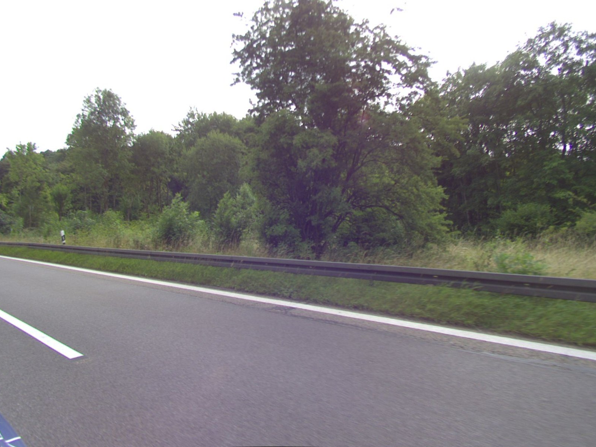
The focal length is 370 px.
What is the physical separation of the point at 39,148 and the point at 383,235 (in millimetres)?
74133

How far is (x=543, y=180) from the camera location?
100 feet

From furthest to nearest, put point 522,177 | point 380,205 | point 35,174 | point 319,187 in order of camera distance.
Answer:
1. point 35,174
2. point 522,177
3. point 380,205
4. point 319,187

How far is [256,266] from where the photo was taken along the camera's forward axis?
29.8 ft

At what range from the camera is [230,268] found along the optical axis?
31.5 ft

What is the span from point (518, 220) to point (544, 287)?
26.1m

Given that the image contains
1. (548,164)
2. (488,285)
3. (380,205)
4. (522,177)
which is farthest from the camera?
(522,177)

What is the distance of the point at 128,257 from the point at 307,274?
25.5 feet

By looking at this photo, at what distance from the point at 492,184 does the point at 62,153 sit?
58049mm

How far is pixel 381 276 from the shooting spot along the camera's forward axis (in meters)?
7.06

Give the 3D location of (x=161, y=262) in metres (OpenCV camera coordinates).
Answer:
(-4.43, 1.24, 11.84)

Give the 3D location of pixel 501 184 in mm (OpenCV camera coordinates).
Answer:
(19052, -3559, 35942)

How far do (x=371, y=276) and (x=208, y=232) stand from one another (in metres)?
10.2

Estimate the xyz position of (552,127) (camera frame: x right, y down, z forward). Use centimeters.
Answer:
(2122, -776, 3223)

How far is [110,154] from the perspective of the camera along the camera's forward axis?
54.3 meters

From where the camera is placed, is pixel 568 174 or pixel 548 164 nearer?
pixel 568 174

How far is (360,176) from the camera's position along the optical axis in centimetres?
1171

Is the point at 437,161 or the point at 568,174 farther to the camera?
the point at 568,174

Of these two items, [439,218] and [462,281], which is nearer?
[462,281]

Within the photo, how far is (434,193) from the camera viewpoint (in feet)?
38.3

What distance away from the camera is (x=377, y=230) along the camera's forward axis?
12.4 meters

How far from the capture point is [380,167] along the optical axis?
506 inches

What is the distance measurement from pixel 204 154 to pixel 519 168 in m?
28.3
